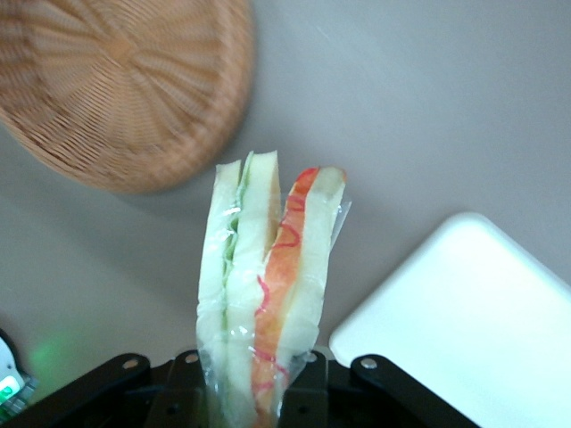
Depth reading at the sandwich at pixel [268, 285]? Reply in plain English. 0.11 m from the camera.
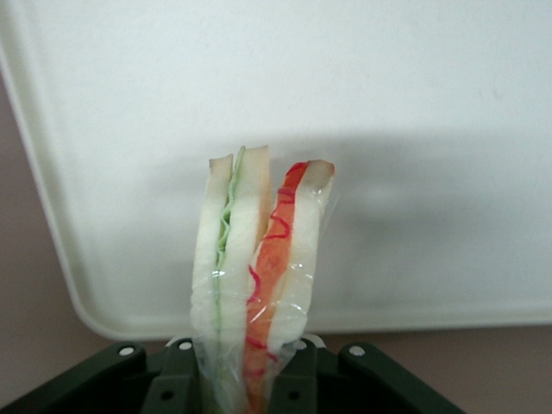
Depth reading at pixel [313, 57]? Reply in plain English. 0.19 m from the camera.
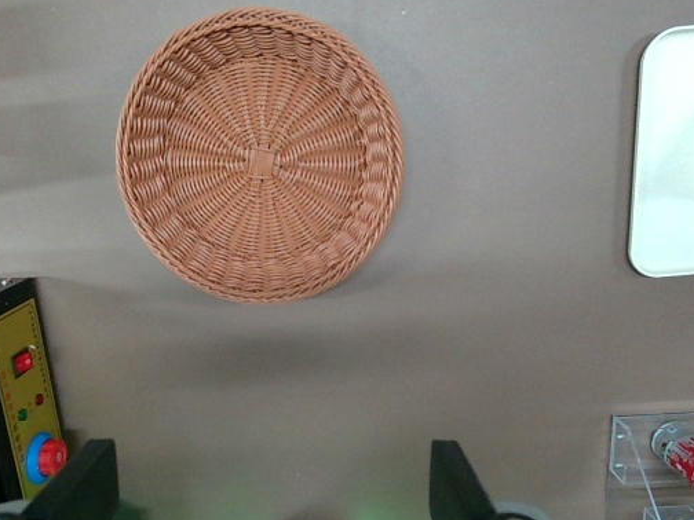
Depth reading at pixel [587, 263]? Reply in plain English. 0.63 m from the camera.
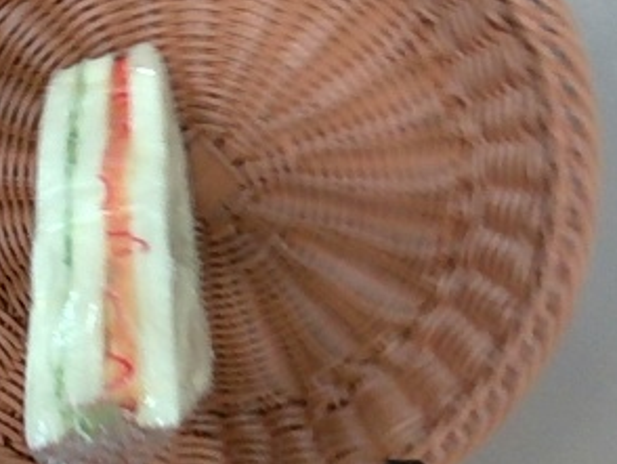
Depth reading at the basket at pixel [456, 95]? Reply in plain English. 0.33 m from the camera.
